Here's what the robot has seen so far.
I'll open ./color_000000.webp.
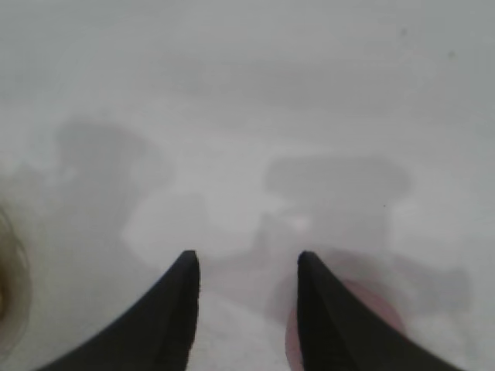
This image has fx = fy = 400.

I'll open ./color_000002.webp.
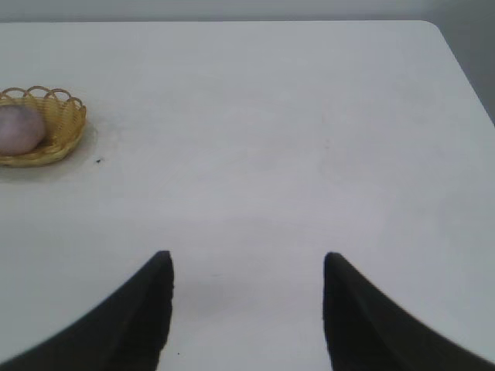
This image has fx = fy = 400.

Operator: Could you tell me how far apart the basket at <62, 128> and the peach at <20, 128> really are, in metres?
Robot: around 0.045 meters
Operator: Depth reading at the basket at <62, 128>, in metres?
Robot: around 0.446 meters
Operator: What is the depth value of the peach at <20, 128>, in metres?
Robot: around 0.410 meters
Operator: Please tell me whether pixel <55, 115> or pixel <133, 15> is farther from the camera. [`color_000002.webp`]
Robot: pixel <133, 15>
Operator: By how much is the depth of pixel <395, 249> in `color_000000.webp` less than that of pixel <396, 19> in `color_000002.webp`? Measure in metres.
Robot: 0.410 meters
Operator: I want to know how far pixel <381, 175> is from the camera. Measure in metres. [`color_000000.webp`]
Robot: around 0.256 meters
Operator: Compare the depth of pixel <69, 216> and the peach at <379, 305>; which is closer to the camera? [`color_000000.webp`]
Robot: the peach at <379, 305>
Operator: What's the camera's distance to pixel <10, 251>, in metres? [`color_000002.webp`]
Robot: around 0.366 meters
